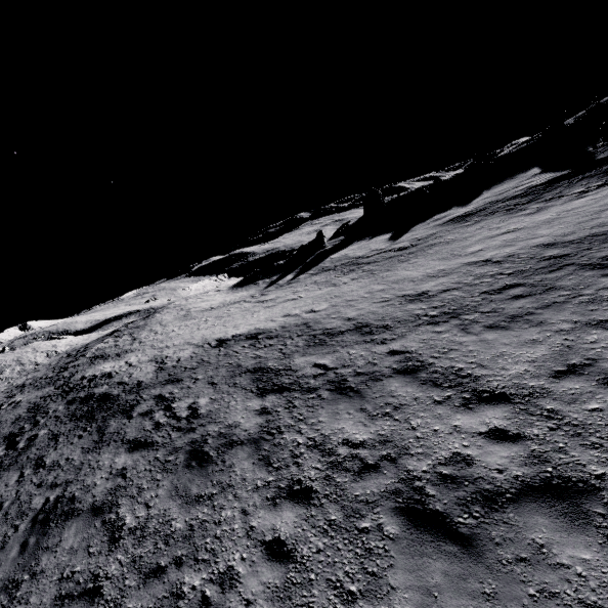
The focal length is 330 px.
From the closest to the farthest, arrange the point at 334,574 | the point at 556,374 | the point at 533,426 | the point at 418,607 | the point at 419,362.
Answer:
1. the point at 418,607
2. the point at 334,574
3. the point at 533,426
4. the point at 556,374
5. the point at 419,362

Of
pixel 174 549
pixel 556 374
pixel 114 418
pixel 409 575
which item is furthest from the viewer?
pixel 114 418

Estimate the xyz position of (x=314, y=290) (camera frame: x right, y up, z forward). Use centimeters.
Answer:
(72, 86, 2206)

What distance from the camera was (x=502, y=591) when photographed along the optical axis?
11.8 feet

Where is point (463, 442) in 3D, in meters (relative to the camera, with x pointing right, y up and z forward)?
(2.75, -2.41, 5.61)

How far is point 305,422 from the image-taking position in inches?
313

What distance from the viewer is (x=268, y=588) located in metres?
4.64

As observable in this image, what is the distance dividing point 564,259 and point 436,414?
8.46 meters

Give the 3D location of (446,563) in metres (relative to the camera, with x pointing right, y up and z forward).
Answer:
(1.80, -3.29, 4.07)

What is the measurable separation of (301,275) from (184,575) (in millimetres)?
26343

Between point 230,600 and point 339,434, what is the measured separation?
3.38 m

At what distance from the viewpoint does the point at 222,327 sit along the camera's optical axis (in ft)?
65.6

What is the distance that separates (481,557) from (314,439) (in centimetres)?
381

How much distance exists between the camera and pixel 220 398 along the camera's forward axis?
423 inches

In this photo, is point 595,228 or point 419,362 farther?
point 595,228

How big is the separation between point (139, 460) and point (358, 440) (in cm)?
636

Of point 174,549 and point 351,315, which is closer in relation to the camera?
point 174,549

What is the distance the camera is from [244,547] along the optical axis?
17.7ft

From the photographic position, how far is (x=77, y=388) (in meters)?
17.0

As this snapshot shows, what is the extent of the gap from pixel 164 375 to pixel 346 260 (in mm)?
19531

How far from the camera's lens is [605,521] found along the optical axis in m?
3.79

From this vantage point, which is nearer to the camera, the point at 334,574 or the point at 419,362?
the point at 334,574

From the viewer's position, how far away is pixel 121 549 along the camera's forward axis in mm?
6369
